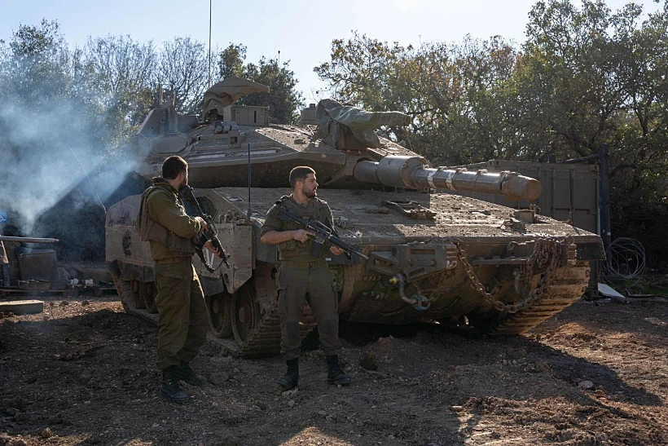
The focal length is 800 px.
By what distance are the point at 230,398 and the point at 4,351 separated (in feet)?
8.94

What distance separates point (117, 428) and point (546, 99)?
13.8m

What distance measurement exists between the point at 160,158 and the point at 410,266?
440 centimetres

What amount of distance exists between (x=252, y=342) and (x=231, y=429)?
238 cm

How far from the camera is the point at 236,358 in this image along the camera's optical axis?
7508mm

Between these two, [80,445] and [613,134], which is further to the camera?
[613,134]

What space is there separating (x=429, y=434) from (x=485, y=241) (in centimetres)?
288

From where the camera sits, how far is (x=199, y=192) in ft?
26.9

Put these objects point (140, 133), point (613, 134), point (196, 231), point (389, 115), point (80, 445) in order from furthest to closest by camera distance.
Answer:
point (613, 134), point (140, 133), point (389, 115), point (196, 231), point (80, 445)

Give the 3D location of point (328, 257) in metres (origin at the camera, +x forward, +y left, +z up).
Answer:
(6.36, 0.04, -0.27)

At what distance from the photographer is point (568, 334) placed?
28.8 ft

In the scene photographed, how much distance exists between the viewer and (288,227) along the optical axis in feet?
19.4

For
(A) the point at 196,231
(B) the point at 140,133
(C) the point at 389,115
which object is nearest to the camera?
(A) the point at 196,231

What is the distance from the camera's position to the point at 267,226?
5.87m

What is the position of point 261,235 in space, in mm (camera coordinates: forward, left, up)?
(5859, 528, -89)

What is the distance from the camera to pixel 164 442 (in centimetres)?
454

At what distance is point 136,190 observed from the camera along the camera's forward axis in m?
13.6

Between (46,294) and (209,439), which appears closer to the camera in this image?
(209,439)

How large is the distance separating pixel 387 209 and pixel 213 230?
7.77 ft

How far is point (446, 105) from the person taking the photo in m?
22.4

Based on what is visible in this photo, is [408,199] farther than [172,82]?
No

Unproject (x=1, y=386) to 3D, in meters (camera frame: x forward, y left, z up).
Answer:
(5.84, 2.43, -1.19)

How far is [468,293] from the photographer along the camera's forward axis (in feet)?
25.0
